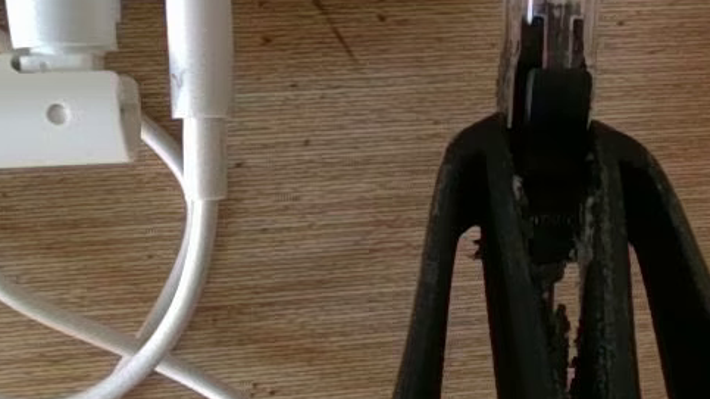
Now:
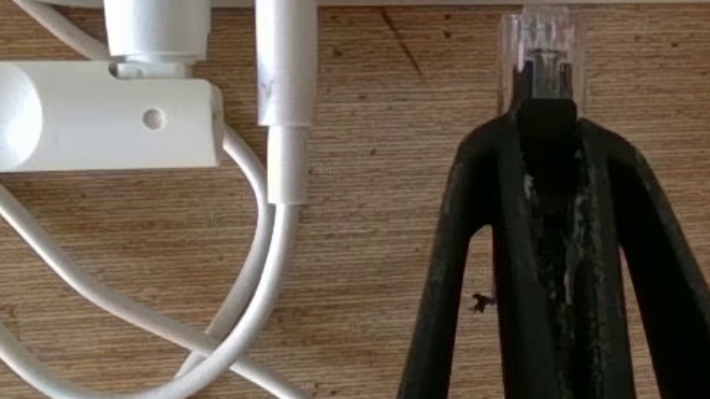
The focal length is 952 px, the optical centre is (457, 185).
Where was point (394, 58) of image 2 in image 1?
[327, 44]
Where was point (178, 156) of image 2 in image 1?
[88, 152]
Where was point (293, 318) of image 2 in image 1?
[228, 317]
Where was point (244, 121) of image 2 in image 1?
[164, 113]
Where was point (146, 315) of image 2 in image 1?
[66, 318]
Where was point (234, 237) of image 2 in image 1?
[164, 234]
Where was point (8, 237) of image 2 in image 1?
out of view
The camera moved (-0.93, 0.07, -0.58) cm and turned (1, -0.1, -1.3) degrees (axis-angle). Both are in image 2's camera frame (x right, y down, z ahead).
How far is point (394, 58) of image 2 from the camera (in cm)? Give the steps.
Match in image 1: (327, 44)
Lens distortion: small
Corrected for the turn = (327, 44) rotated by (-1, 0.1, 1.3) degrees = (332, 58)
Disparity in x = 332 - 394 = -62 px
Pixels from centre = 332 - 457 = -125 px
Depth = (focal length * move right - pixels from centre * move ahead) / disparity = (952 * (-0.93) - (-125) * (-0.58)) / (-62) = (-885.36 - 72.5) / (-62) = -957.86 / (-62) = 15.4 cm
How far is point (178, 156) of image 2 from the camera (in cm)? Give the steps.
Match in image 1: (88, 152)
Lens distortion: small
Corrected for the turn = (88, 152) rotated by (-1, 0.1, 1.3) degrees = (91, 160)
Disparity in x = 91 - 178 = -87 px
Pixels from centre = 91 - 457 = -366 px
Depth = (focal length * move right - pixels from centre * move ahead) / disparity = (952 * (-0.93) - (-366) * (-0.58)) / (-87) = (-885.36 - 212.28) / (-87) = -1097.64 / (-87) = 12.6 cm
